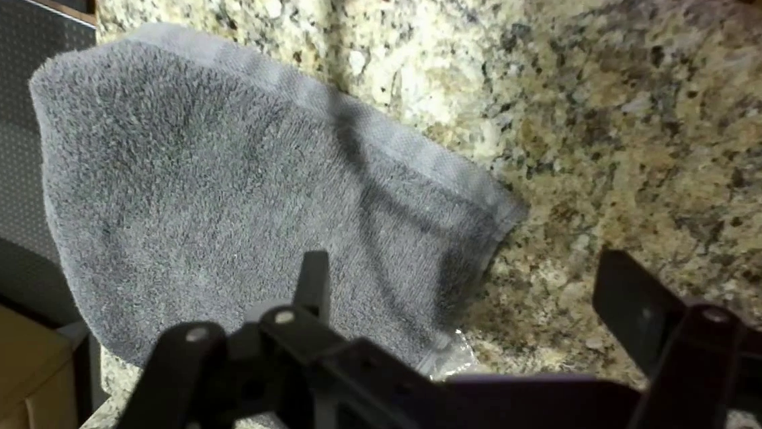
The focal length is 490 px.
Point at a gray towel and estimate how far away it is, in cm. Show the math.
Position in the image: (196, 181)
Edges: (44, 191), (525, 207)
Apparent size = sqrt((525 - 44)^2 + (207 - 191)^2) = 481 px
True size: about 32.5 cm
Distance from the camera = focal length * true size / apparent size = 490 * 32.5 / 481 = 33.1 cm
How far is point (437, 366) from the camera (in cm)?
36.1
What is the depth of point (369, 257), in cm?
31.8
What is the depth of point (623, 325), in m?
0.144
